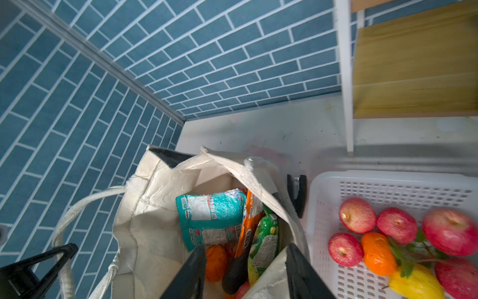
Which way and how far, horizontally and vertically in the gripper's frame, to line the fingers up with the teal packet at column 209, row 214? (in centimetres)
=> left by 7.3 cm and down by 20.1 cm
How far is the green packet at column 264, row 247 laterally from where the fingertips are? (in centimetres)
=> right by 4.0 cm
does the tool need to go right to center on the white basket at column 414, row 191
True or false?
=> true
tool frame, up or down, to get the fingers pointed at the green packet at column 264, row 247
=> down
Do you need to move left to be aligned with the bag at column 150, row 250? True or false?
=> true
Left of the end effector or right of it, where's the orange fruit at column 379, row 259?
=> right
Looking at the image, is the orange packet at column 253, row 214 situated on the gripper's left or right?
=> right
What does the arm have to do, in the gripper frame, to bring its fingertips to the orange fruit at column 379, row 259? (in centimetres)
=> right by 22.7 cm, down by 17.8 cm and forward by 11.2 cm
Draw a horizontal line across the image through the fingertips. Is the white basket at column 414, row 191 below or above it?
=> above
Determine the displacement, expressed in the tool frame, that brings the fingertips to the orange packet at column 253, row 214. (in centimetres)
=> right by 2.2 cm, down by 14.1 cm and forward by 17.0 cm
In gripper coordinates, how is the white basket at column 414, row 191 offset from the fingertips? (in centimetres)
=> right by 28.8 cm, down by 8.6 cm and forward by 16.1 cm
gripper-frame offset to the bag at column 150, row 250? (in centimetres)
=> left by 17.8 cm, down by 21.2 cm and forward by 15.5 cm
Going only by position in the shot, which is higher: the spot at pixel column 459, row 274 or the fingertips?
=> the fingertips
